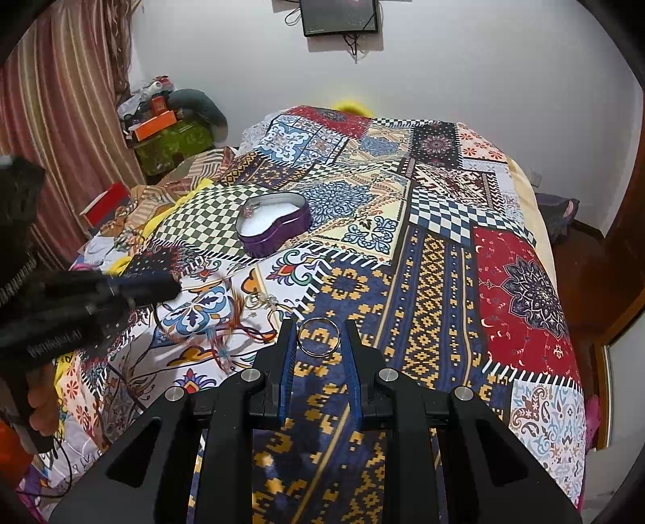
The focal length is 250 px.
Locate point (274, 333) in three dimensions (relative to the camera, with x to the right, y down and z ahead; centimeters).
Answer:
(-3.1, 5.2, 18.7)

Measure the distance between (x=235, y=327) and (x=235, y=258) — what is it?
0.145 meters

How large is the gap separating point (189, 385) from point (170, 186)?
3.658 ft

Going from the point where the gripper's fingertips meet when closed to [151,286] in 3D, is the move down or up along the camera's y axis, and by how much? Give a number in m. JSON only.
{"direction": "up", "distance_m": 0.024}

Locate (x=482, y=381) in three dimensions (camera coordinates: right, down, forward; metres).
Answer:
(0.122, 0.083, 0.135)

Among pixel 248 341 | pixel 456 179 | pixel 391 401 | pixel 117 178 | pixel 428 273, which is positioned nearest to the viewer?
pixel 391 401

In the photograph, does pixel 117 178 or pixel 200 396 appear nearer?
pixel 200 396

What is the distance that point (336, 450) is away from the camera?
4.12 inches

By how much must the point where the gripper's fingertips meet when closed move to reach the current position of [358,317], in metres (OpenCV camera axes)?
(0.033, 0.003, 0.060)

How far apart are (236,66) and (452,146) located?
144.9 centimetres

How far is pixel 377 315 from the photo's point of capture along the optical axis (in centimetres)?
18.8

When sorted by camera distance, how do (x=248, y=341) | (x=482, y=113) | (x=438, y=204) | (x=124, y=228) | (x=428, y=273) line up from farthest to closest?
1. (x=482, y=113)
2. (x=124, y=228)
3. (x=438, y=204)
4. (x=428, y=273)
5. (x=248, y=341)

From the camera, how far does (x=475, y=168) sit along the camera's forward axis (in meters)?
0.486

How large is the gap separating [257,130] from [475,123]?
120.5 centimetres

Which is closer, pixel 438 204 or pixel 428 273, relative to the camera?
pixel 428 273

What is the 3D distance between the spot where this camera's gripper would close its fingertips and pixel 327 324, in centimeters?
5.9

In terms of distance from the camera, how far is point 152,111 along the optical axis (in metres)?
1.087

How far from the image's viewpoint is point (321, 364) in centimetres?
16.1

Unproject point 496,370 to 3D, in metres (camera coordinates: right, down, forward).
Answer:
(0.139, 0.079, 0.139)

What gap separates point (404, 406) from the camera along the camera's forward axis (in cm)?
6.1

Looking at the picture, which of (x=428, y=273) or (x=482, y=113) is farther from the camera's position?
(x=482, y=113)

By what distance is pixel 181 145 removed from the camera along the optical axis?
134.7cm

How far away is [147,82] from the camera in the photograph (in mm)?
1216

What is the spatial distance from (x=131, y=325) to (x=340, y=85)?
1474 mm

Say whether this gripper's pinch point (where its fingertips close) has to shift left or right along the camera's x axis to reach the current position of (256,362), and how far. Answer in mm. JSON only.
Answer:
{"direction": "left", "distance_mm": 23}

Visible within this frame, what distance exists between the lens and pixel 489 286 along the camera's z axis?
0.695 ft

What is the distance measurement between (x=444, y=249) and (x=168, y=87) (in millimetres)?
1877
